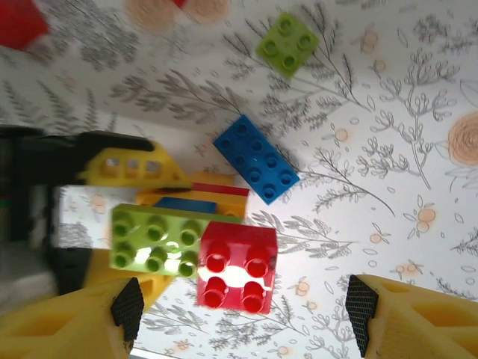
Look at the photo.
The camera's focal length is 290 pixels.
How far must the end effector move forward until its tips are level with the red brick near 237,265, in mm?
19 mm.
